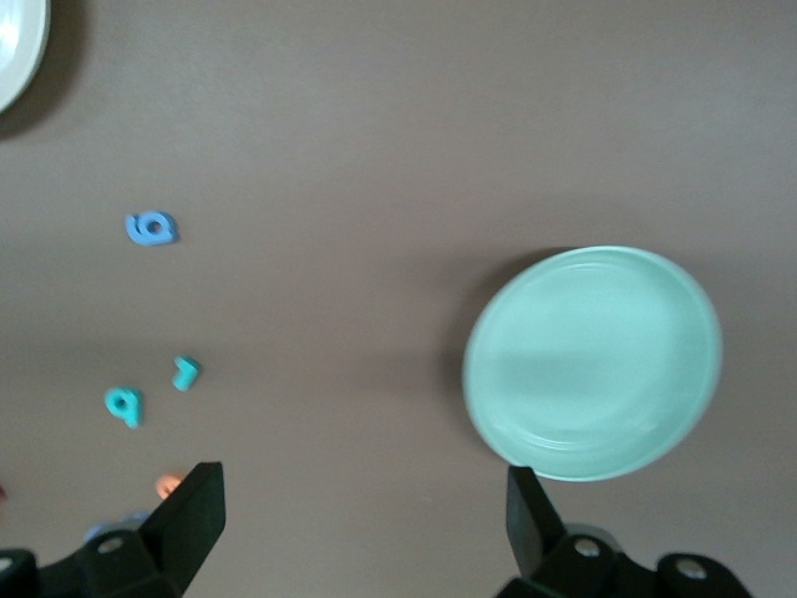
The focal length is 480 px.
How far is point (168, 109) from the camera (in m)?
0.35
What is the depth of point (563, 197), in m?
0.37
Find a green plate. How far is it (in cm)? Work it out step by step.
Pixel: (590, 373)
Edges: (463, 363), (720, 363)
Span in pixels = 720 − 463 = 257 px
Real span ≈ 20.3 cm
Depth = focal length × real span ÷ span in pixels = 480 × 20.3 ÷ 257 = 37.9 cm
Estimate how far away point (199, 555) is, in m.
0.13
